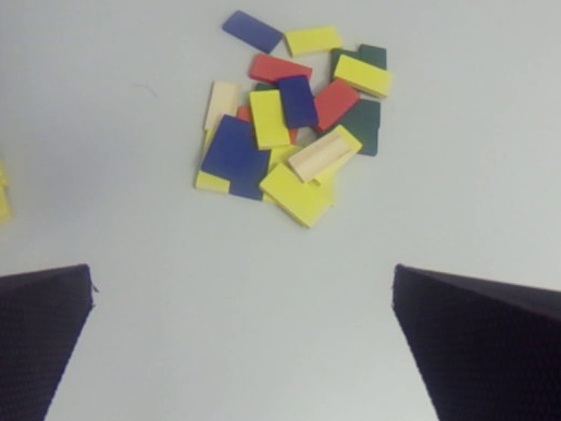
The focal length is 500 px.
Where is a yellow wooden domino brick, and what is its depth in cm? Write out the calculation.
Position in the image: (371, 78)
Edge pixels: (337, 65), (389, 87)
Span in pixels = √((389 − 337)² + (87 − 65)²) = 56 px
Actual span ≈ 4.1 cm
Depth = focal length × actual span / span in pixels = 500 × 4.1 / 56 = 36.6 cm
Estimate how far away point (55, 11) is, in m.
0.376
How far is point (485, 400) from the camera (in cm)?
7.2
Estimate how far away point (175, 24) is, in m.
0.375
